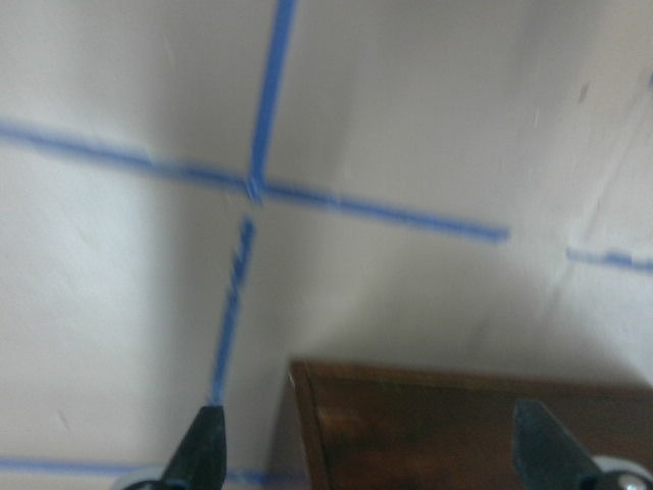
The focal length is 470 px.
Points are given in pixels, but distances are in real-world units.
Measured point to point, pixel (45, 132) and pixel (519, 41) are twenty-nine centimetres apart.
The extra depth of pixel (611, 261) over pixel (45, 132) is nine centimetres.
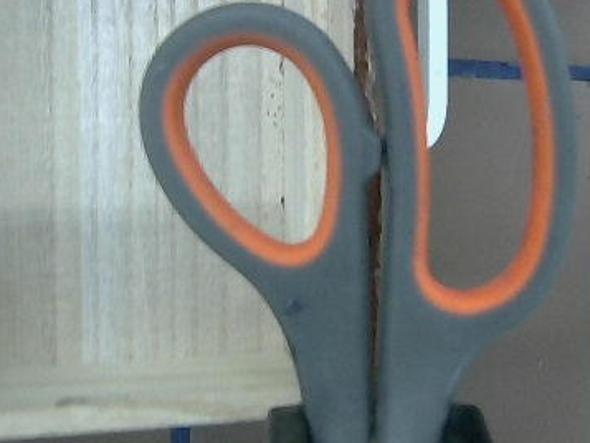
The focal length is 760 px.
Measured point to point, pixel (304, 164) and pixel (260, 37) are fifteen centimetres apart.
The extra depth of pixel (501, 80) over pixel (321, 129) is fourteen centimetres.
